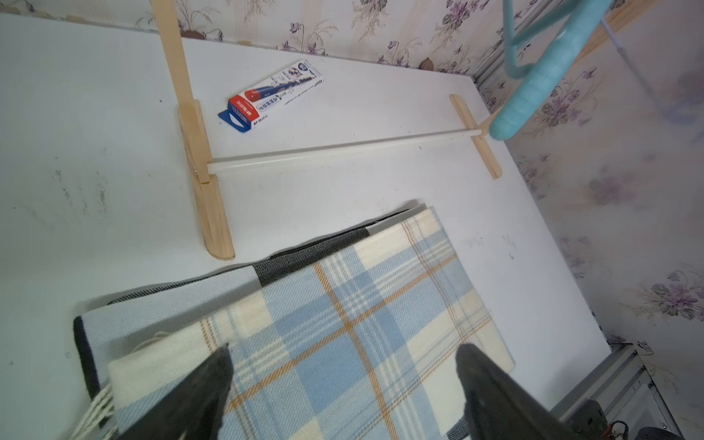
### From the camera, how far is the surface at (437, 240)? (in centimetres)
40.1 cm

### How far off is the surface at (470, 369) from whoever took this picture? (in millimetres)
86 mm

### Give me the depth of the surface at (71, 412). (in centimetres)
22.1 cm

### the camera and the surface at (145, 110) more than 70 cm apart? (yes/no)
no

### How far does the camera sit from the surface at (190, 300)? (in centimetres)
27.4 cm

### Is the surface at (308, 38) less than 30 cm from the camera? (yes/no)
no

